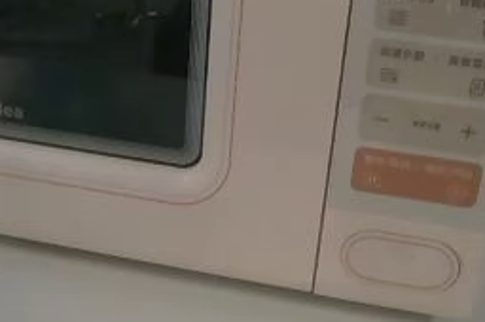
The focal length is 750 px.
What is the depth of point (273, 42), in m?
0.34
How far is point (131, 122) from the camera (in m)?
0.37
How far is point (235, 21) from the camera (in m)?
0.34
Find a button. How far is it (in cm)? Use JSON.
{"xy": [400, 262], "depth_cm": 36.4}
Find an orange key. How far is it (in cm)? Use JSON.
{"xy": [417, 177], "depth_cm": 34.6}
